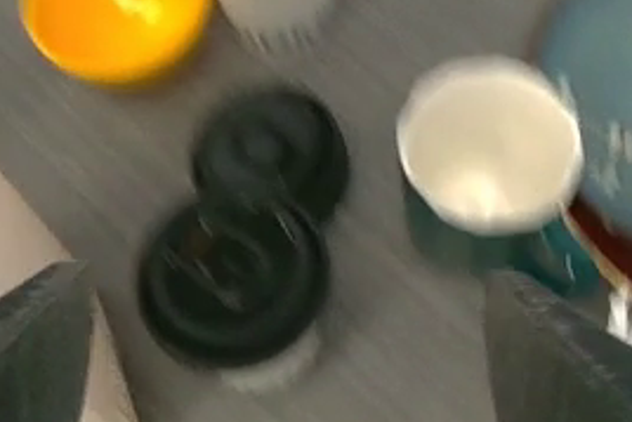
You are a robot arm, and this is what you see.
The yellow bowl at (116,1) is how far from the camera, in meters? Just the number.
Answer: 0.589
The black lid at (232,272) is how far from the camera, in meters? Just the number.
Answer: 0.405
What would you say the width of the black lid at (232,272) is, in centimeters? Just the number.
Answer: 8.2
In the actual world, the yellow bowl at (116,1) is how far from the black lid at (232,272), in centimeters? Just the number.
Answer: 25.6
